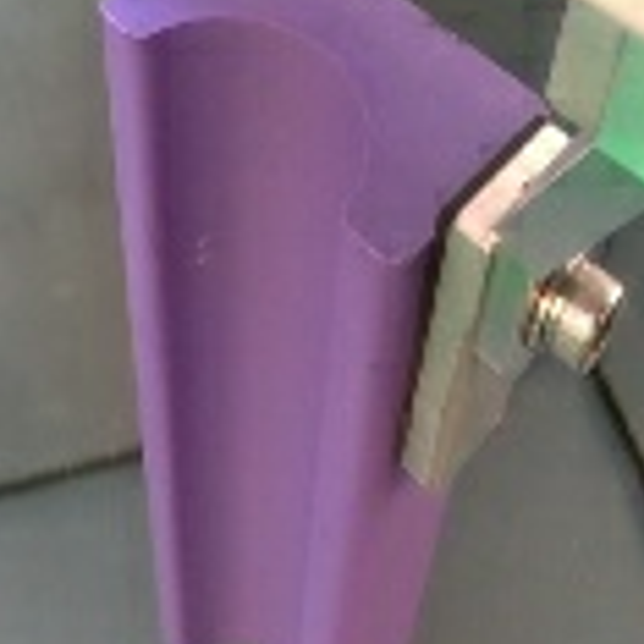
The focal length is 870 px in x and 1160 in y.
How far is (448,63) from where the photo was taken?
0.432 feet

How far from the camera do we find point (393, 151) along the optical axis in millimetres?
121

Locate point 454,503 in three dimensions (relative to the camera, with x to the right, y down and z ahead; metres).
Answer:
(0.050, 0.053, 0.334)

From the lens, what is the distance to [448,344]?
119mm

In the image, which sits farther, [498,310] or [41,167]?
[41,167]

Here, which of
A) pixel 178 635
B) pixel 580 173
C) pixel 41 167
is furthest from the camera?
pixel 41 167

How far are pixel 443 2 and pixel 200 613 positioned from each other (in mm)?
204

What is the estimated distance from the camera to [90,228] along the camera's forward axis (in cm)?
31.4

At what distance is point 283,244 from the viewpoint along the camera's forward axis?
0.156 metres

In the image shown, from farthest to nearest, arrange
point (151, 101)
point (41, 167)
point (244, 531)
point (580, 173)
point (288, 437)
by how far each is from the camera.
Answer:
point (41, 167) > point (244, 531) > point (288, 437) > point (151, 101) > point (580, 173)

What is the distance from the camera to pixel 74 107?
1.014ft

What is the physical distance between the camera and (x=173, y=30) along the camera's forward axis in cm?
13.4

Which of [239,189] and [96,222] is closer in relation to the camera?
[239,189]

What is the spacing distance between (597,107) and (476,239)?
17mm

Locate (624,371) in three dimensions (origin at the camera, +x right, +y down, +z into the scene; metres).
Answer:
(0.120, 0.016, 0.354)

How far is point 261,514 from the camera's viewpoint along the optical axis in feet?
0.659

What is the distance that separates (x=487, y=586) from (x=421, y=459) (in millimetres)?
198

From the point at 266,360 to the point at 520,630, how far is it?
6.92 inches

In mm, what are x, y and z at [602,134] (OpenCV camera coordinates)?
(32, -16, 106)

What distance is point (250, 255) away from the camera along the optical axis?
159 mm

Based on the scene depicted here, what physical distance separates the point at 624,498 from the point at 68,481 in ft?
0.707

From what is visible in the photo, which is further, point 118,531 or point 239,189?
point 118,531

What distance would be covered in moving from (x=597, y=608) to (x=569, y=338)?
0.756 feet
